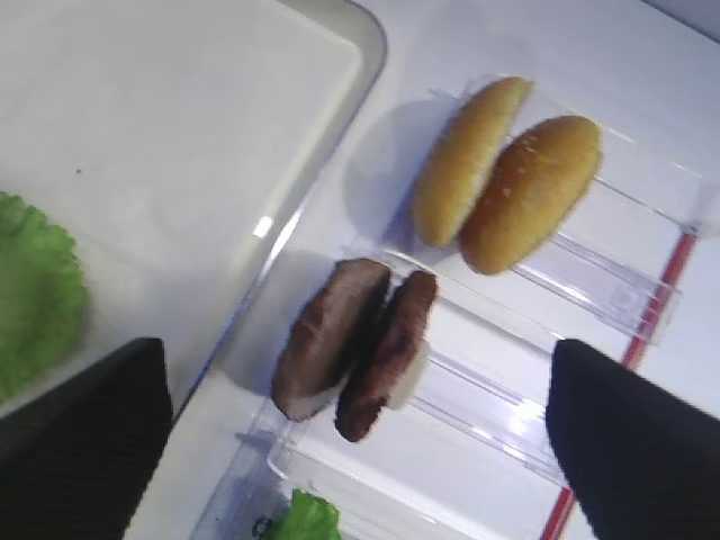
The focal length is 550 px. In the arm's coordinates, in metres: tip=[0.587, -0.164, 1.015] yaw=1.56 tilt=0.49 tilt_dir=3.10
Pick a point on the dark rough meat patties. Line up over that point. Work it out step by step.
Dark rough meat patties: at (354, 352)
Going straight down, the gripper lands at: (354, 339)
Gap right in the image ≈ 0.000 m
Gap up in the image ≈ -0.007 m
Image right, in the arm's axes = (cos(yaw), sin(yaw)) = (cos(1.56), sin(1.56)) = (0.011, 1.000)
Image up, in the arm's axes = (-sin(yaw), cos(yaw)) = (-1.000, 0.011)
Move = gap right · image right + gap up · image up = 0.000 · (0.011, 1.000) + (-0.007) · (-1.000, 0.011) = (0.007, 0.000) m
New position = tip + move = (0.587, -0.164) + (0.007, 0.000) = (0.594, -0.164) m
Distance to move = √(0.007² + 0.000²) = 0.007 m
Lined up to begin with (within 0.02 m)? 0.007 < 0.02, so yes
